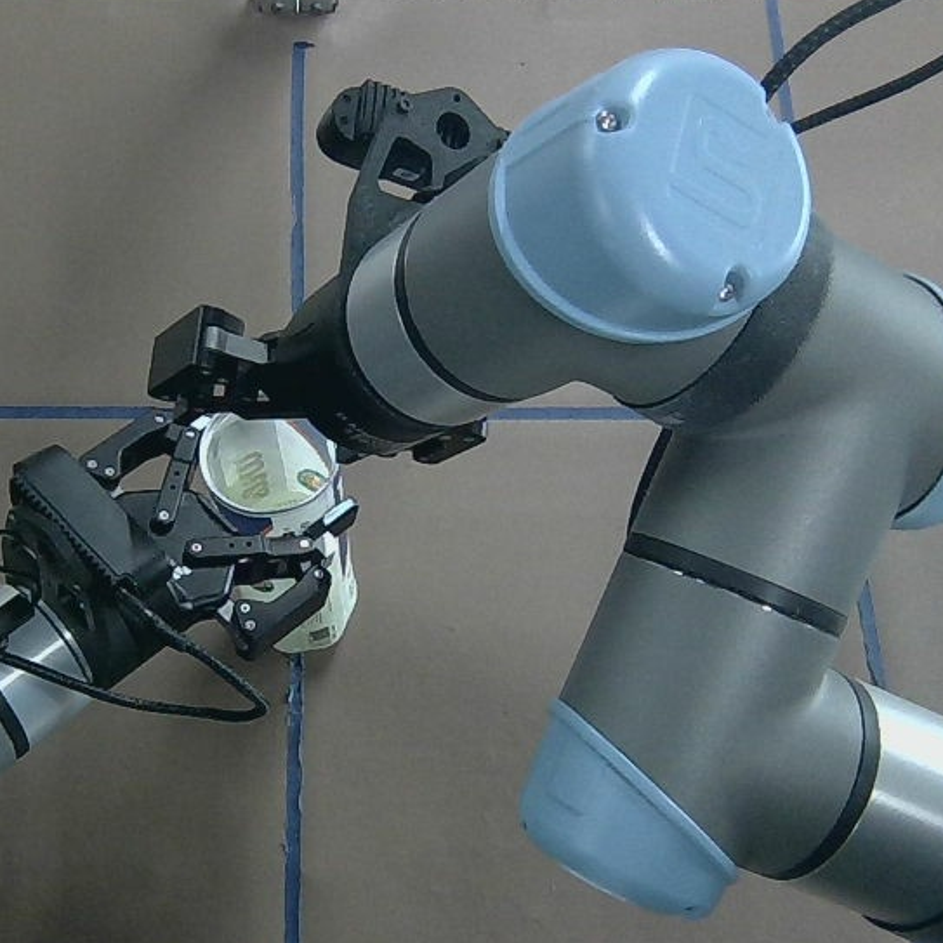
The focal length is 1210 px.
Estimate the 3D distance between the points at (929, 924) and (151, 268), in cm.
72.0
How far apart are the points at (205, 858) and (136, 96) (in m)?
0.61
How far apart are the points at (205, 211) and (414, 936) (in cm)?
56.8
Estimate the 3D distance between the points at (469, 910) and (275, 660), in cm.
20.7
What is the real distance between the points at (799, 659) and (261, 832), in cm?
47.6
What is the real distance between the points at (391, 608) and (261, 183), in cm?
37.1
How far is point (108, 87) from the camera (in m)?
1.00
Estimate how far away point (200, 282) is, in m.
0.94
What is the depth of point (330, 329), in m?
0.45
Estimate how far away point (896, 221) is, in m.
0.96
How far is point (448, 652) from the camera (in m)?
0.83
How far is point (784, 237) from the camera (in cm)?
32.2
